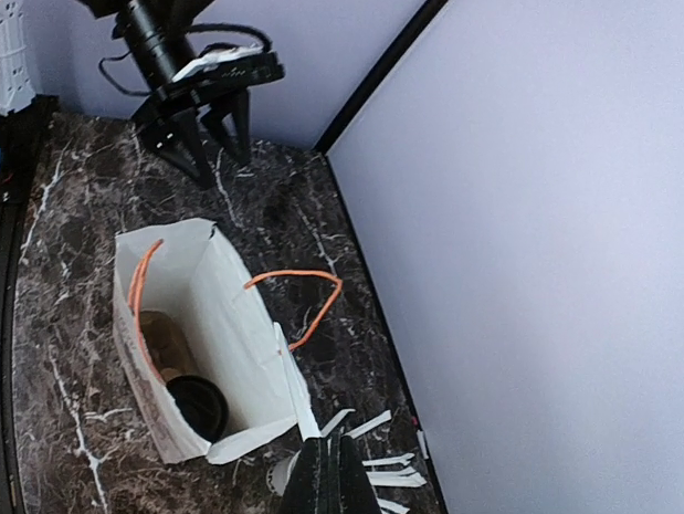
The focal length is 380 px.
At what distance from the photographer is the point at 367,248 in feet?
2.99

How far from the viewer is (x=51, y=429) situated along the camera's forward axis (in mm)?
369

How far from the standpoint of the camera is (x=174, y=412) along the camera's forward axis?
0.896ft

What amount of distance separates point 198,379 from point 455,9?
87.2cm

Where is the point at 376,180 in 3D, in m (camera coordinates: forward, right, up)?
(0.898, 0.083, 0.183)

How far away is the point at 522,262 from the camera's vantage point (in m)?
0.60

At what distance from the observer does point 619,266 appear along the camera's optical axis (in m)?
0.46

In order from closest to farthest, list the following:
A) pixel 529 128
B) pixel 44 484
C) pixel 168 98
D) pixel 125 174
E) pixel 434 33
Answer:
pixel 168 98 → pixel 44 484 → pixel 529 128 → pixel 125 174 → pixel 434 33

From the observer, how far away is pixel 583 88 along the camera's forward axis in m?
0.50

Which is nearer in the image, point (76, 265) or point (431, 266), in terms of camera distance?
point (76, 265)

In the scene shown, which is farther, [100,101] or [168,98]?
[100,101]

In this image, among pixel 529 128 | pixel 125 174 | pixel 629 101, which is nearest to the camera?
pixel 629 101

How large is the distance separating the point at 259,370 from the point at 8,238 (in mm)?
481

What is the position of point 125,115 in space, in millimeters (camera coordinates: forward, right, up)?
(753, -510, 338)

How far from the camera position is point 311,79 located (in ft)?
2.83

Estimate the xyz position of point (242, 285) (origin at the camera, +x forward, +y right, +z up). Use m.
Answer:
(0.376, -0.101, -0.029)

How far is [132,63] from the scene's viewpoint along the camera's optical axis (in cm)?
65.2

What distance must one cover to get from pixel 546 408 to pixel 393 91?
2.490ft

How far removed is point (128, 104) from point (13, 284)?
50.5 cm

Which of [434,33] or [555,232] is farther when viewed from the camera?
[434,33]

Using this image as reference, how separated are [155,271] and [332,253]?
487 mm

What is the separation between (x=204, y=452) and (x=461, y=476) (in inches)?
23.32

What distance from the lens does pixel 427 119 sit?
0.78 metres
